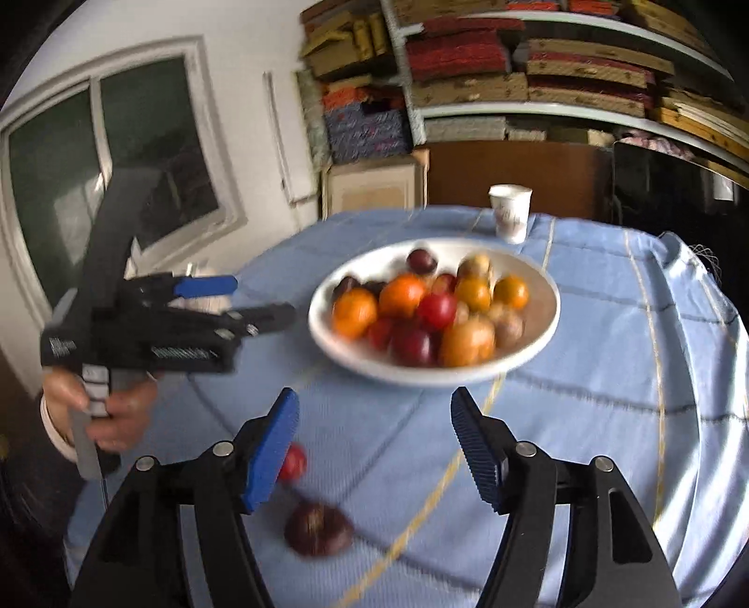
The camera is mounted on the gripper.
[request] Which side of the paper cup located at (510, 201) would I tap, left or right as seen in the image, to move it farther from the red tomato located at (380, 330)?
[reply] left
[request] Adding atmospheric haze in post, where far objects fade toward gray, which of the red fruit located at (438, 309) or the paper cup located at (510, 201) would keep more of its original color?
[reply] the red fruit
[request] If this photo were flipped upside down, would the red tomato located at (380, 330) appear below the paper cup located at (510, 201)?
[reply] no
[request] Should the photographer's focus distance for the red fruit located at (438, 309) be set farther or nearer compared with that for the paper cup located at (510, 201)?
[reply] nearer
